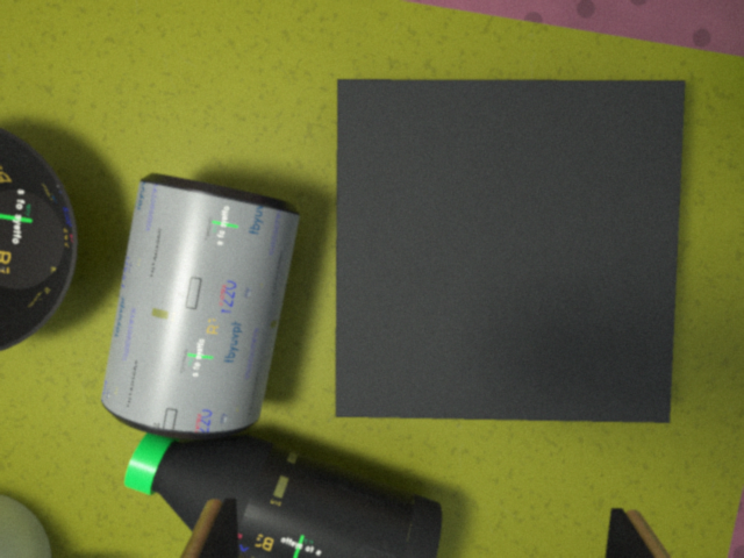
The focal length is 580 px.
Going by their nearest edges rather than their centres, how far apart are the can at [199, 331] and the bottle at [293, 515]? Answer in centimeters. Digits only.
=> 1.0
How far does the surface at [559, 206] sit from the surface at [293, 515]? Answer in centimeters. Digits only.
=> 19.1
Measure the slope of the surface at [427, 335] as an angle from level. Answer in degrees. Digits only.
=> 0
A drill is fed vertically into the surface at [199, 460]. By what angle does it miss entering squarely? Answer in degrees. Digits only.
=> 53
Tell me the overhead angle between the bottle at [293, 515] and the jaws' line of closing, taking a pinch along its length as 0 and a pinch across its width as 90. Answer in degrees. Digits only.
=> 19
